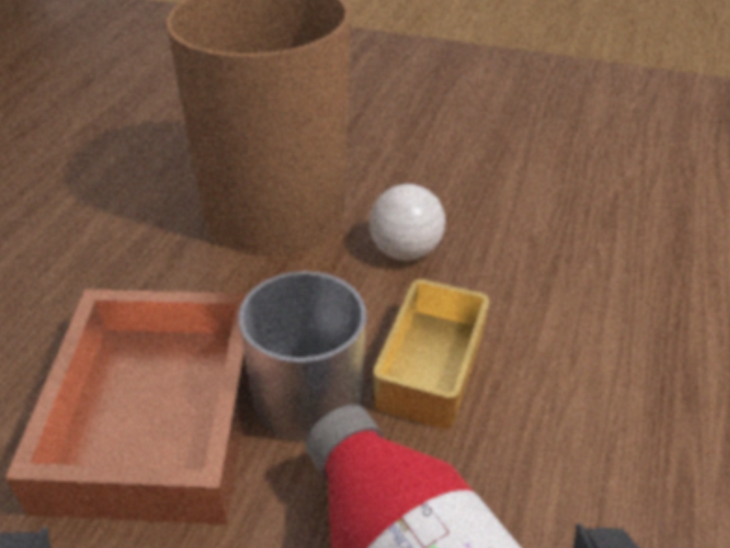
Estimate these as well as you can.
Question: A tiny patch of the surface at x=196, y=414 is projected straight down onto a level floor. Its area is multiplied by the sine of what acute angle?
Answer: 90 deg

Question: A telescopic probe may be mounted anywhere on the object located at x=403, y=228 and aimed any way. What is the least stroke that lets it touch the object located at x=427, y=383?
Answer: 0.030 m

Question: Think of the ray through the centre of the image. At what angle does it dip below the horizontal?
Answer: 42 deg

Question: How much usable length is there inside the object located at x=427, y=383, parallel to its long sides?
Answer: 0.066 m

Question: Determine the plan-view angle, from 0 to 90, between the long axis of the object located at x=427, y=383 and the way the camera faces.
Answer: 18 deg

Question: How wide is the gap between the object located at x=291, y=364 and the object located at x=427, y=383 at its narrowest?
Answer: 0.005 m

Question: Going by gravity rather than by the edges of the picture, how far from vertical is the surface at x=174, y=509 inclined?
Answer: 0 deg

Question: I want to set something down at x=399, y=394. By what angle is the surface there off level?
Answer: 89 deg

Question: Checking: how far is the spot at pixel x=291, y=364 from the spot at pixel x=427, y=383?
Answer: 0.089 m

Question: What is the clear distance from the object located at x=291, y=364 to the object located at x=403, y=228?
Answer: 0.075 m

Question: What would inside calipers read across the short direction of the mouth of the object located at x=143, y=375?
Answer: 0.072 m

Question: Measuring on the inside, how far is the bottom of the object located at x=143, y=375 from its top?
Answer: 0.022 m

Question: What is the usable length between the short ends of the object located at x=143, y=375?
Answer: 0.097 m

